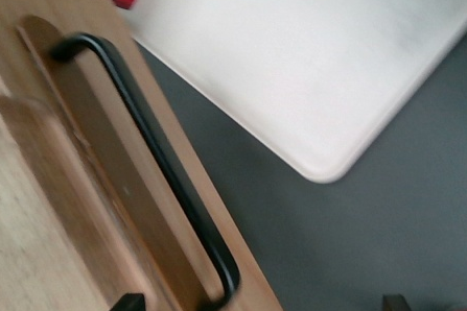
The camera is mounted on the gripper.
Query: how far forward along the gripper's pointing direction is the black handle at (74, 44) relative to the finger tips
Measure in m.
Result: approximately 0.059 m
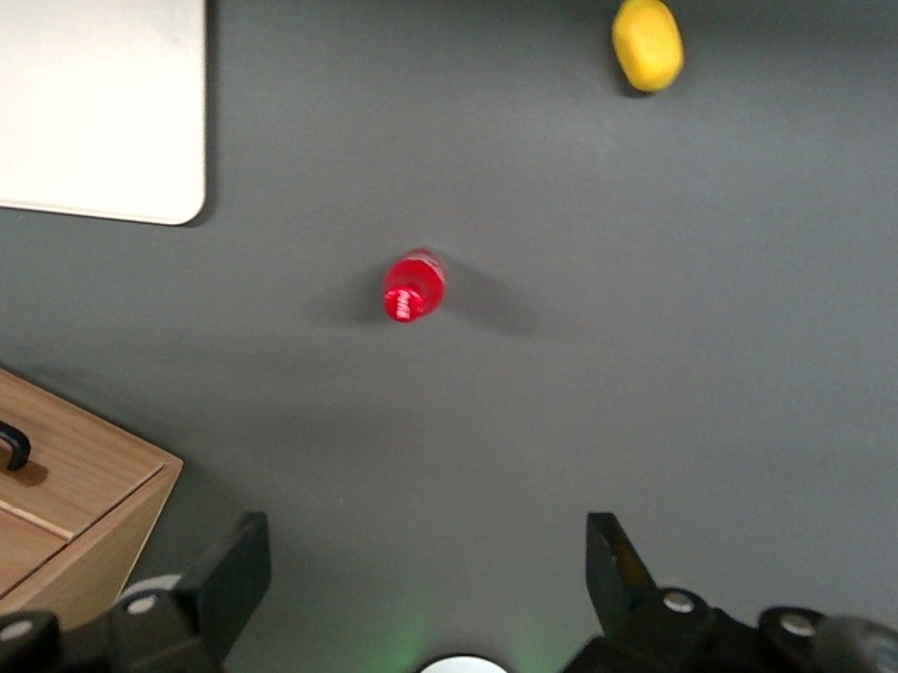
Query: how far forward along the gripper's pointing direction is the bottle relative to the finger tips
Measure in m.
Result: approximately 0.272 m
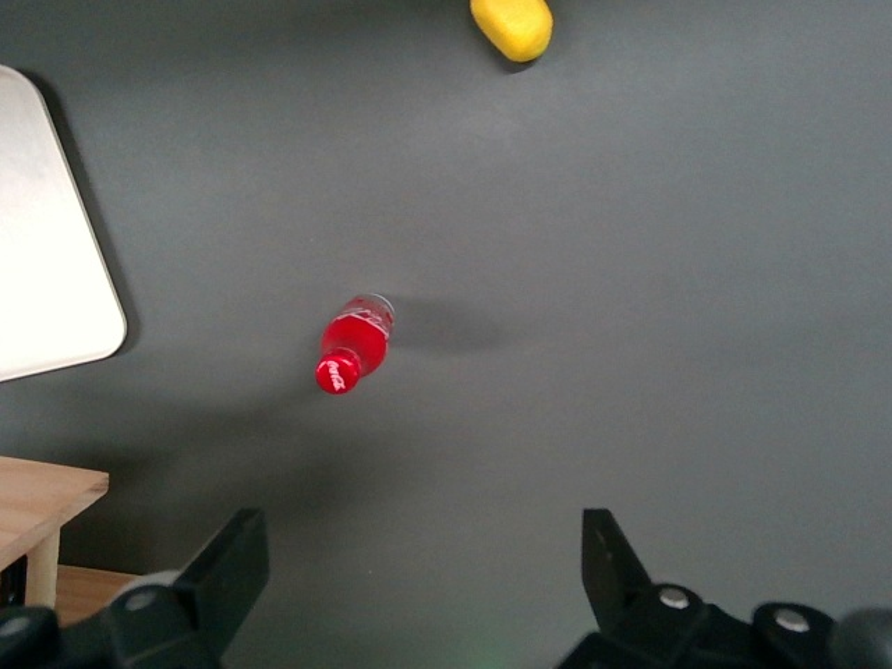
Query: how far forward along the gripper's pointing direction is the bottle relative to the finger tips
Measure in m.
Result: approximately 0.248 m
